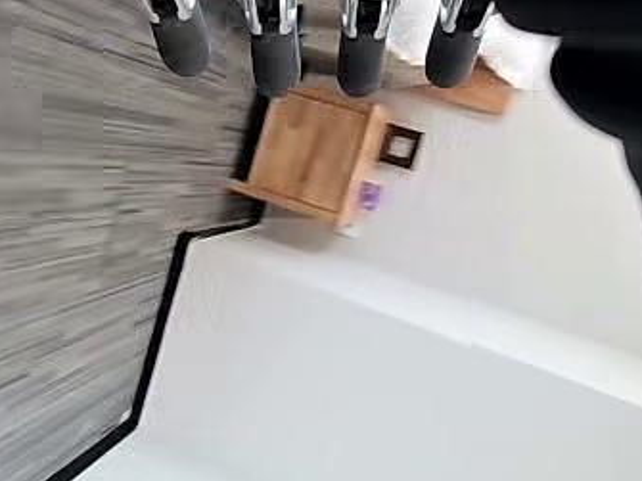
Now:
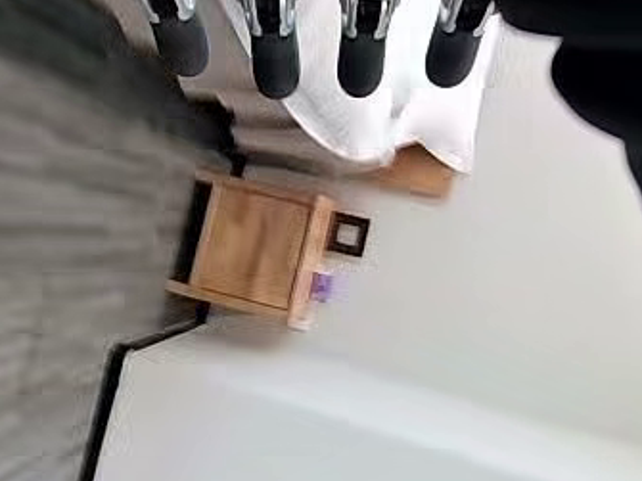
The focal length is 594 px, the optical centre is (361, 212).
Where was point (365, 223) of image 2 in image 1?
[417, 136]
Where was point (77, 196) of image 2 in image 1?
[156, 85]
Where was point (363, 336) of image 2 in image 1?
[408, 244]
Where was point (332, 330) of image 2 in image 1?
[379, 237]
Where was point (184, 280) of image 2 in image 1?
[243, 179]
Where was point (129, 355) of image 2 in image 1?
[193, 242]
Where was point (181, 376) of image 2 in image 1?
[241, 262]
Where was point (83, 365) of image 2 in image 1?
[155, 244]
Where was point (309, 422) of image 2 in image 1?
[355, 311]
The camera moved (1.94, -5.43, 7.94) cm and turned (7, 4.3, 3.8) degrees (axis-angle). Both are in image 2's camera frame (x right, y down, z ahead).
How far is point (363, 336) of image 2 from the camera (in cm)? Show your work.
Match in image 1: (408, 244)
Lens distortion: small
Without the rotation = (408, 244) rotated by (-7, -4.3, -3.8) degrees = (368, 316)
Shift in y = 316 - 336 = -20 px
Pixels from centre = 316 - 212 = 104 px
Depth = (focal length × move down - pixels from centre × move ahead) / shift = (594 × (-5.43) - 104 × 7.94) / (-20) = (-3225.42 - 825.76) / (-20) = -4051.18 / (-20) = 202.6 cm
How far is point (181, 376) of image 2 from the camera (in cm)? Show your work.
Match in image 1: (241, 262)
Lens distortion: small
Without the rotation = (241, 262) rotated by (-7, -4.3, -3.8) degrees = (197, 348)
Shift in y = 348 - 376 = -28 px
Pixels from centre = 348 - 212 = 136 px
Depth = (focal length × move down - pixels from centre × move ahead) / shift = (594 × (-5.43) - 136 × 7.94) / (-28) = (-3225.42 - 1079.84) / (-28) = -4305.26 / (-28) = 153.8 cm
